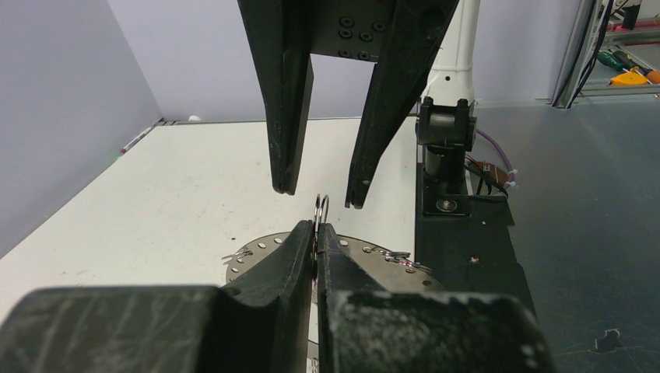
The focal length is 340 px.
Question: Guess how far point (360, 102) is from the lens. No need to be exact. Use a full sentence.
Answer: The camera is separated from point (360, 102) by 33 inches.

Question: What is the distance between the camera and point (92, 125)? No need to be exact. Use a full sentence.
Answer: Measured from the camera, point (92, 125) is 31 inches away.

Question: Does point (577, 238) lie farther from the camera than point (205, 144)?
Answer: no

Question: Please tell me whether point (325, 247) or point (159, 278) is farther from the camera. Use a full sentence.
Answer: Between point (159, 278) and point (325, 247), the one that lies farther from the camera is point (159, 278).

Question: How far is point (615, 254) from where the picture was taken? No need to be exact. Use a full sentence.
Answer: Point (615, 254) has a depth from the camera of 17 inches.

